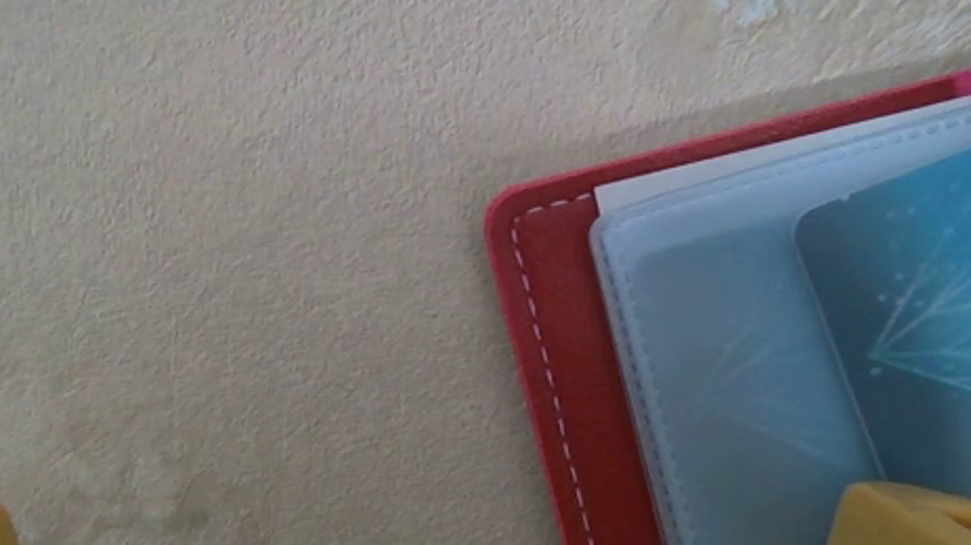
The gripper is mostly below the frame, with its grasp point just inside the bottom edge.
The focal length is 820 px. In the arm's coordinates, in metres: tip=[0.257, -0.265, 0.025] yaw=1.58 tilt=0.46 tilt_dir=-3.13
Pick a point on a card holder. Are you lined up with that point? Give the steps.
Card holder: pixel (554, 361)
Spot straight below the gripper: (416, 499)
Gap right in the picture ≈ 0.017 m
Gap up in the picture ≈ 0.018 m
Picture right, in the arm's axes = (cos(yaw), sin(yaw)) = (cos(1.58), sin(1.58)) = (-0.009, 1.000)
Picture up, in the arm's axes = (-sin(yaw), cos(yaw)) = (-1.000, -0.009)
Move = gap right * picture right + gap up * picture up = 0.017 * (-0.009, 1.000) + 0.018 * (-1.000, -0.009) = (-0.018, 0.017) m
New position = tip + move = (0.257, -0.265) + (-0.018, 0.017) = (0.239, -0.248) m
Length of the move = sqrt((-0.018)^2 + 0.017^2) = 0.025 m
Lined up (within 0.02 m)? 0.025 >= 0.02, so no
